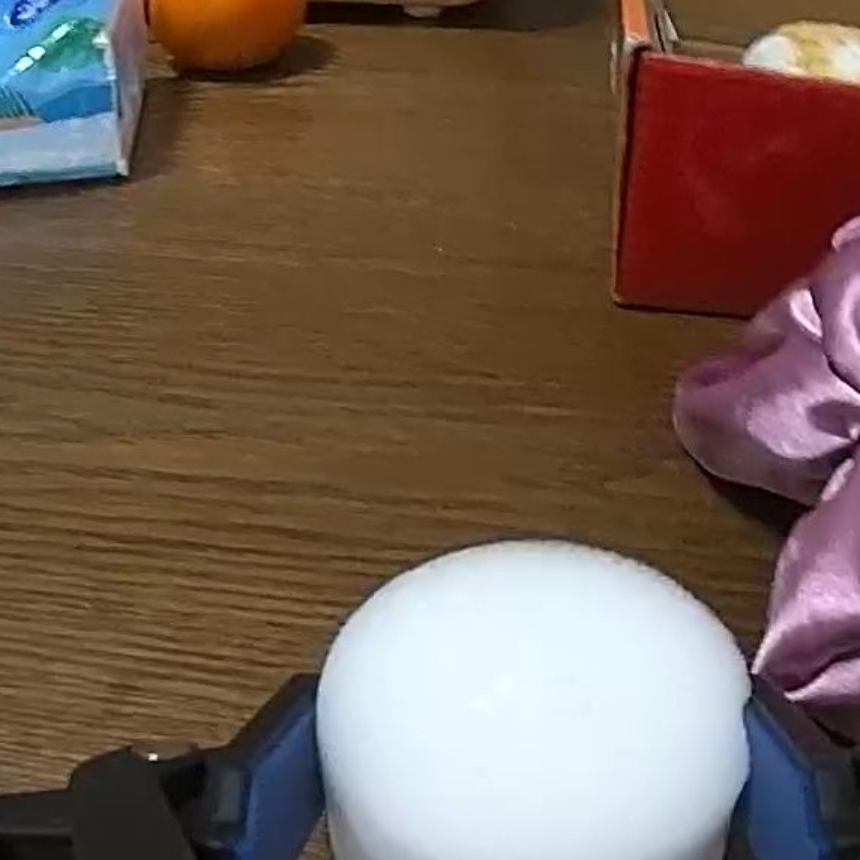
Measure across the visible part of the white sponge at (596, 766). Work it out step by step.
Actual span ≈ 5.0 cm
Edges: (323, 766), (746, 766)
Span in the image = 746 − 323 = 423 px
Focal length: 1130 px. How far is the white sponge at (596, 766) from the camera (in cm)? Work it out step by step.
Depth = focal length × actual span ÷ span in the image = 1130 × 5.0 ÷ 423 = 13.4 cm
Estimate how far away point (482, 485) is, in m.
0.23
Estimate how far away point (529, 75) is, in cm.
43.1
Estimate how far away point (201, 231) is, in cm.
31.3
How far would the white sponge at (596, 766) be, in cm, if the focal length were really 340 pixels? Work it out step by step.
Depth = focal length × actual span ÷ span in the image = 340 × 5.0 ÷ 423 = 4.0 cm
